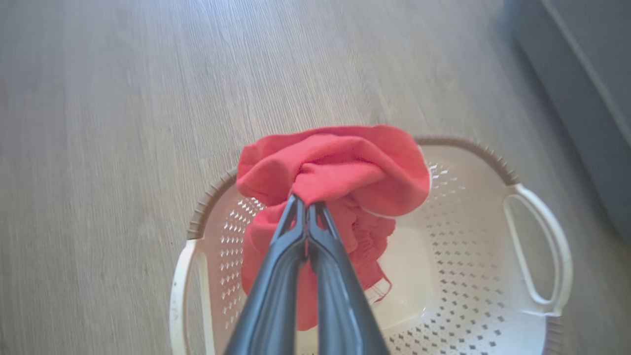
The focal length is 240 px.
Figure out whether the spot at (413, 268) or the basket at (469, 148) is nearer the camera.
The basket at (469, 148).
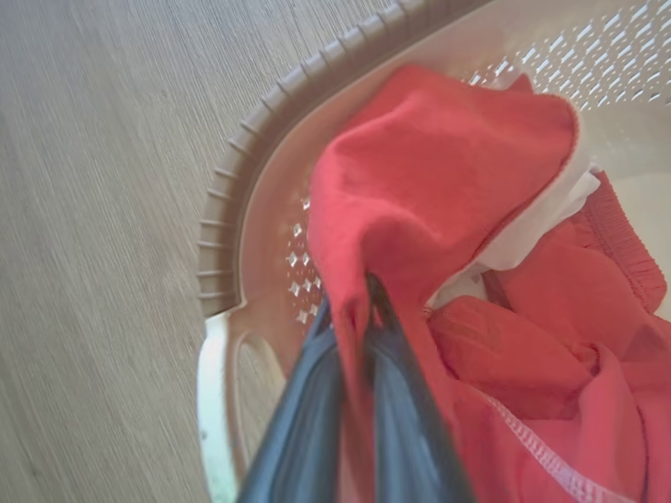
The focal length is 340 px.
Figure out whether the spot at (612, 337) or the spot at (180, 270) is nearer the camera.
The spot at (612, 337).
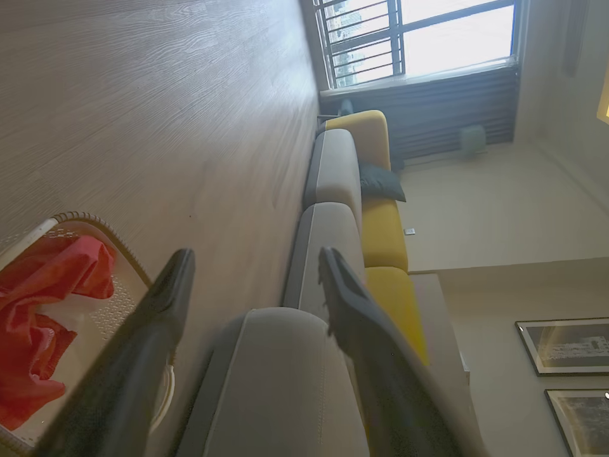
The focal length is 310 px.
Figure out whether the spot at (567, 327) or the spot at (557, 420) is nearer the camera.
The spot at (557, 420).
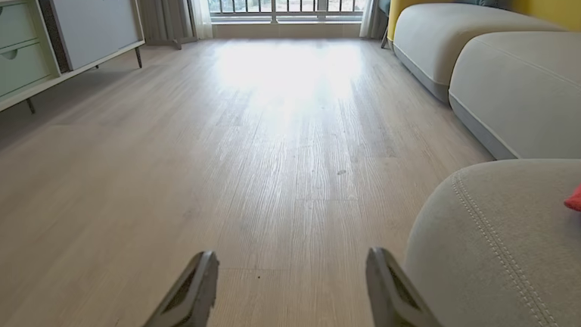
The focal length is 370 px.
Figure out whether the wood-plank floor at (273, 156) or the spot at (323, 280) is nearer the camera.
The spot at (323, 280).
